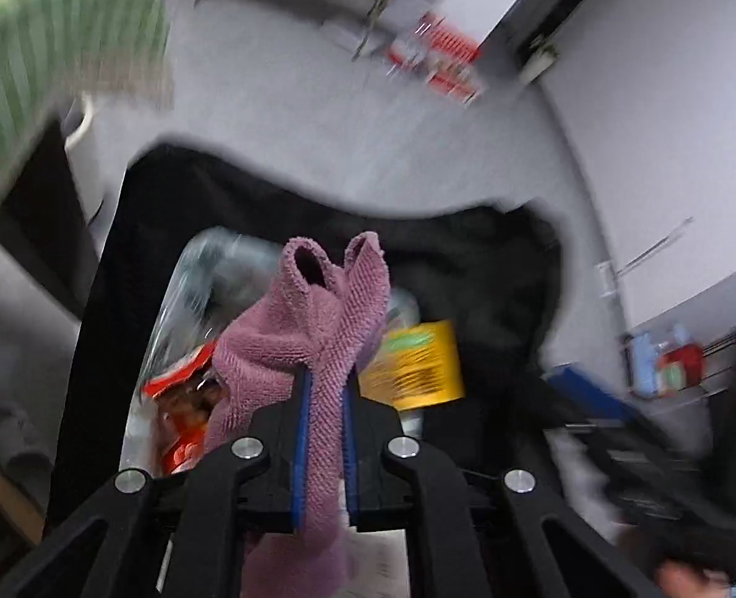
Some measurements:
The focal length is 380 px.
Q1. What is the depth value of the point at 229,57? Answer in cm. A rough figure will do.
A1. 117cm.

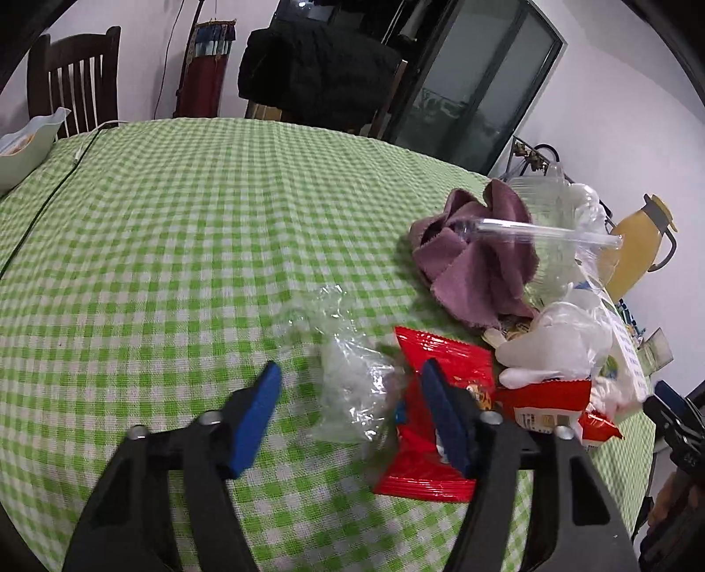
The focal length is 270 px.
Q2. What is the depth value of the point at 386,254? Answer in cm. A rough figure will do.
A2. 21cm.

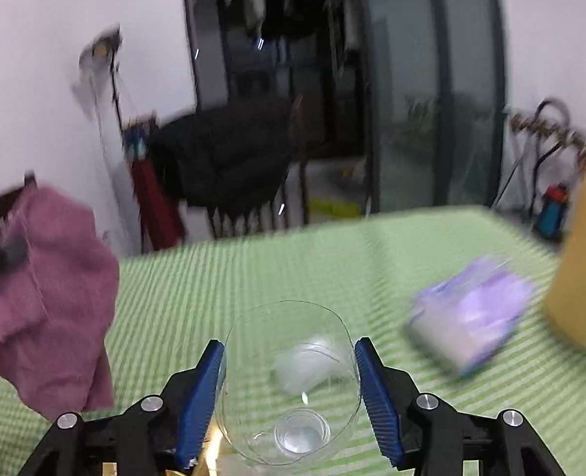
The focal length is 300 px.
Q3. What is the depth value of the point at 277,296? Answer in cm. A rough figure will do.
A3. 41cm.

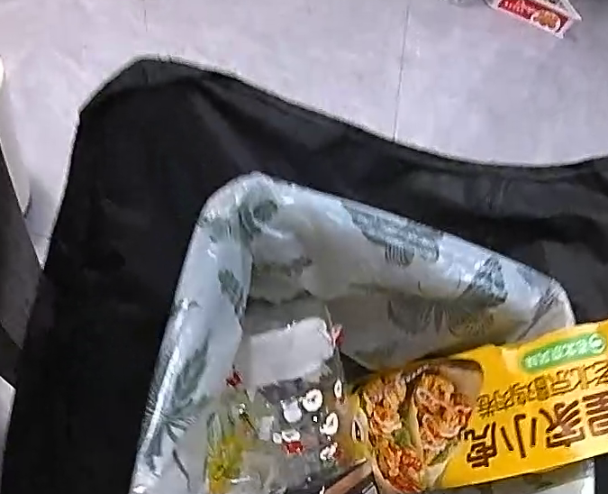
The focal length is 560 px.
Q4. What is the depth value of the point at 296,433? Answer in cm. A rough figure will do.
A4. 26cm.

